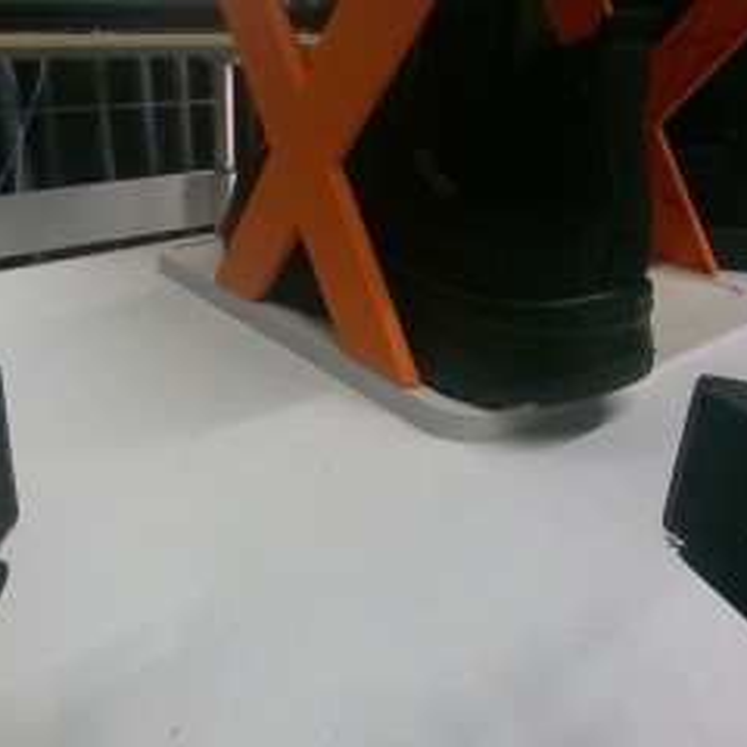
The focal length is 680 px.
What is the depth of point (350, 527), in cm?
20.2
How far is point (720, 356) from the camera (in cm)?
31.1
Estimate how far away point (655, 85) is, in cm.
37.2
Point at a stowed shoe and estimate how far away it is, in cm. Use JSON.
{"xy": [499, 172], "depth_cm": 25.3}
